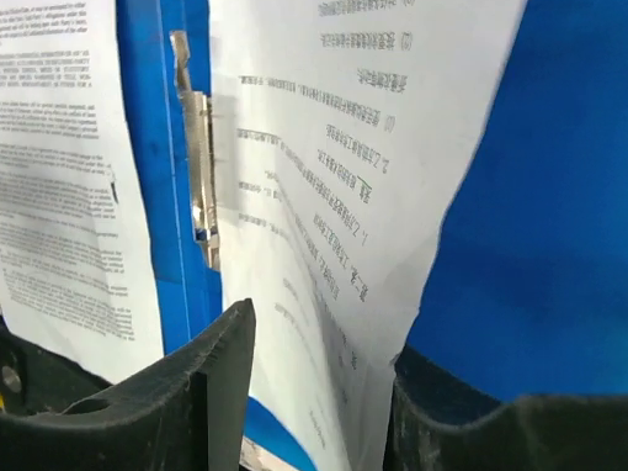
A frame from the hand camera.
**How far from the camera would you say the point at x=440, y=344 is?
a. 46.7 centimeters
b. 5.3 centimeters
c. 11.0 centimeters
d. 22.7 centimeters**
d.

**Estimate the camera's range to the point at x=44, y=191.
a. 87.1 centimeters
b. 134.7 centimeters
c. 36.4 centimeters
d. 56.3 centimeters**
c.

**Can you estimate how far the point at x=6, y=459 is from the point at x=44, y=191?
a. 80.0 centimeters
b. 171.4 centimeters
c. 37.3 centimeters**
c.

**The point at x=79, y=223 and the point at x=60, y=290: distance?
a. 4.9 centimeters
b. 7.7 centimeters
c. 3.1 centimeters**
b.

